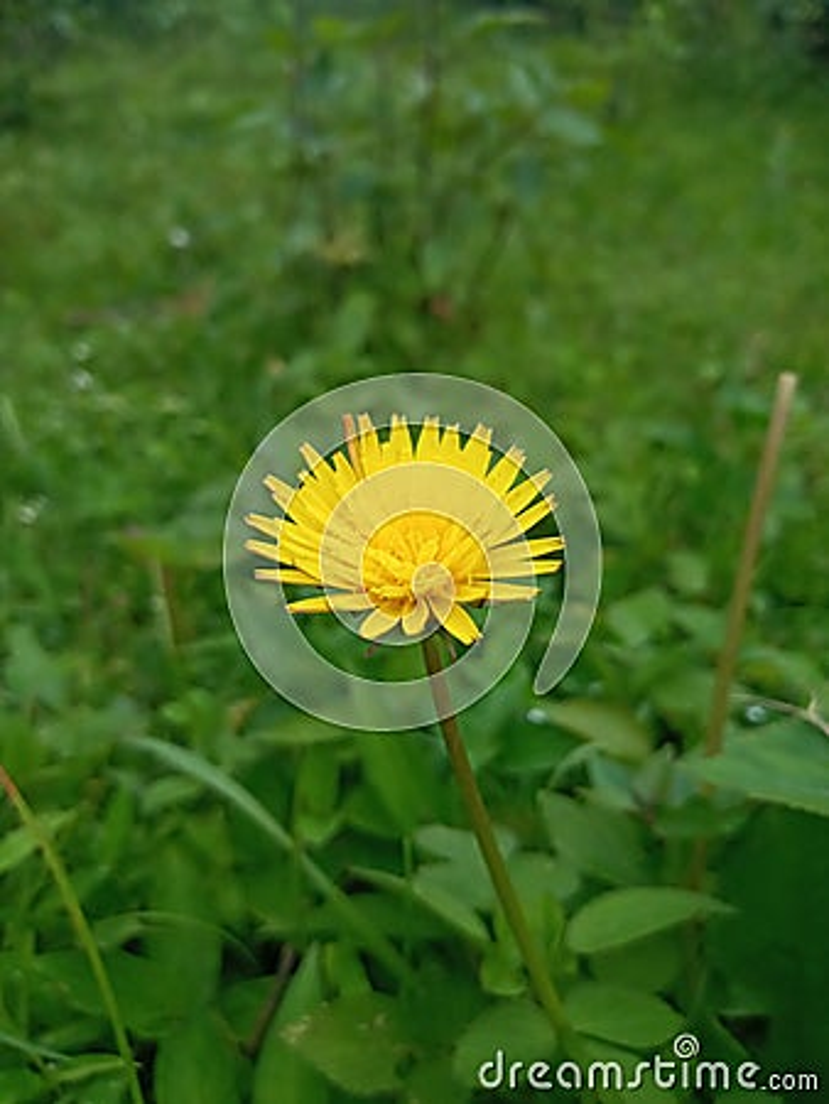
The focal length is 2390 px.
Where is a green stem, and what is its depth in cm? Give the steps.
Position in the image: (496, 857)
Edges: (423, 646), (570, 1053)
Apparent span = √((570 - 423)² + (1053 - 646)²) = 433 px
Real span ≈ 4.9 cm
Distance = focal length × real span / apparent span = 2390 × 4.9 / 433 = 27.0 cm
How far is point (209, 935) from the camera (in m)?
0.319
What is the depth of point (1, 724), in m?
0.357
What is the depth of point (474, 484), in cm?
25.1
